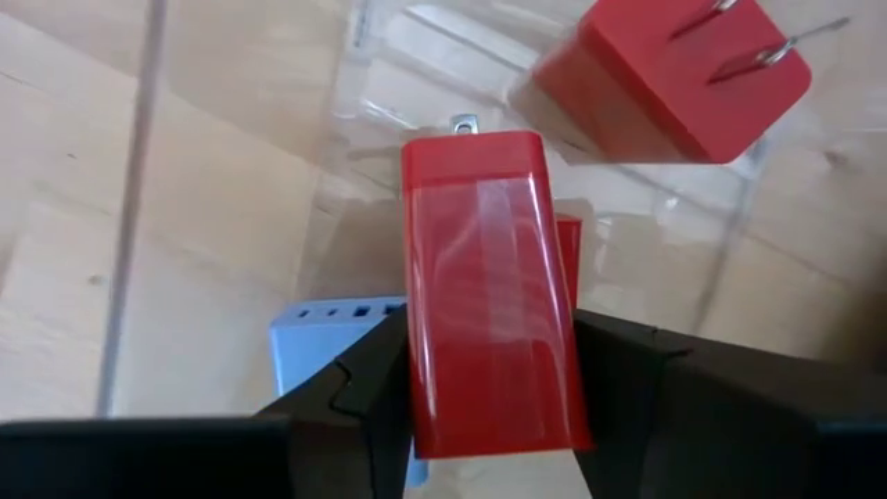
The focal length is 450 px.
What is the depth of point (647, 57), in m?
0.095
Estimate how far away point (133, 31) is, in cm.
14.7
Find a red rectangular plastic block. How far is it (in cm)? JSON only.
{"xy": [494, 362], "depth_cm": 7.8}
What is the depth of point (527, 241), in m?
0.081
